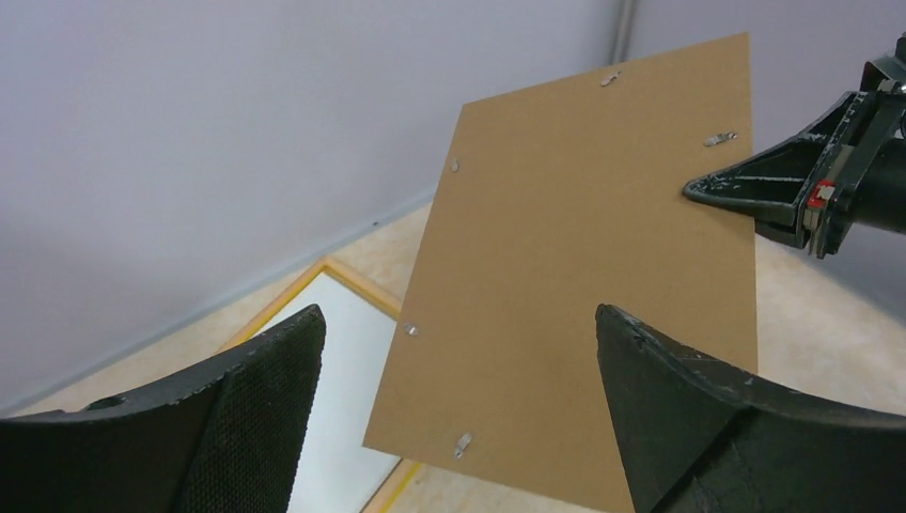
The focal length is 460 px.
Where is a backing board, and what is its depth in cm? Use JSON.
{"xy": [564, 232], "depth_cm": 39.5}
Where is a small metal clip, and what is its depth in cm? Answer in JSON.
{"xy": [728, 136], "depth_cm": 34.8}
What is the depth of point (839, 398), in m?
0.57
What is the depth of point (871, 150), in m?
0.28
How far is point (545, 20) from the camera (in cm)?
76.9
